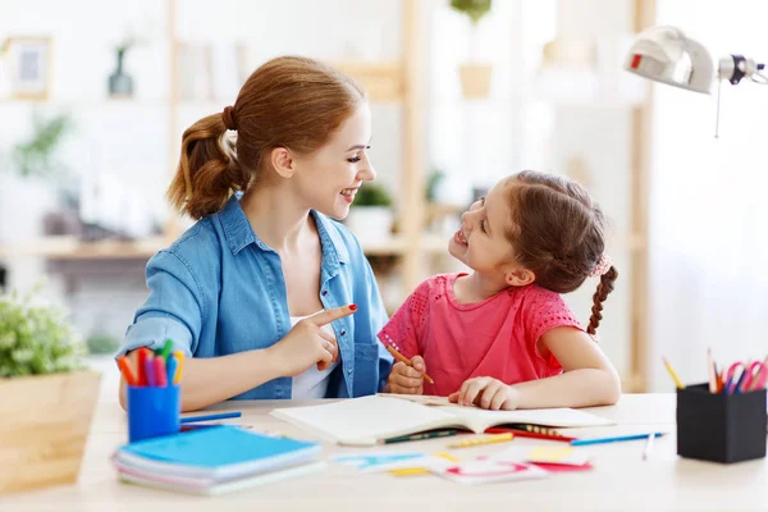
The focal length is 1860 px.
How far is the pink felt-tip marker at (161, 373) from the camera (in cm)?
255.7
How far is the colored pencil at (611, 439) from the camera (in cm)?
270.6
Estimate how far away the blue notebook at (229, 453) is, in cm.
248.6
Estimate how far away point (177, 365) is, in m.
2.58
